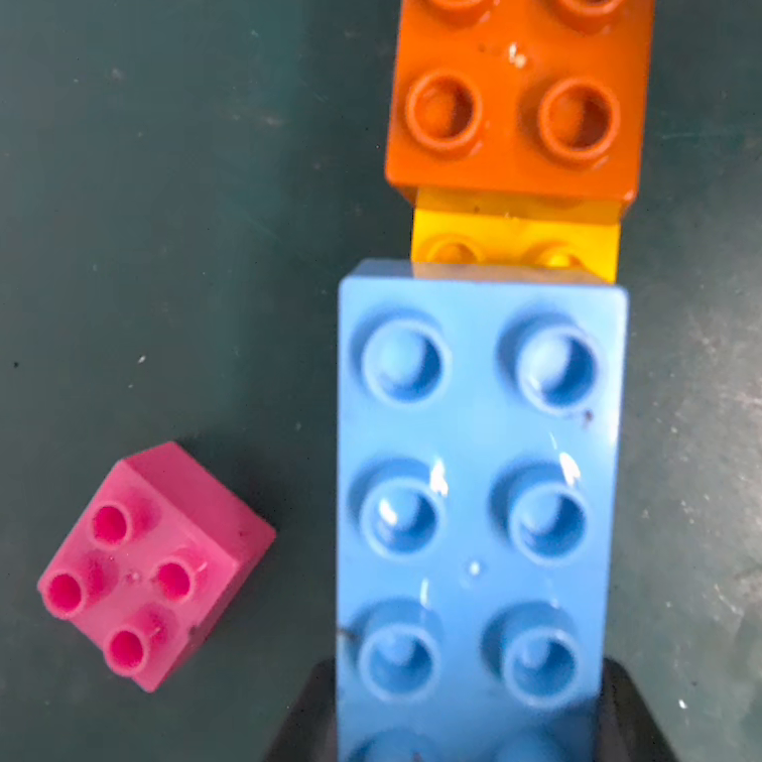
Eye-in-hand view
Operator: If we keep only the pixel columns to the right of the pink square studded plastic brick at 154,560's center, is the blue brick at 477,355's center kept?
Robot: Yes
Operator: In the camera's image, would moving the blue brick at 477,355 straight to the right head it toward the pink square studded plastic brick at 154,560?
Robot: No
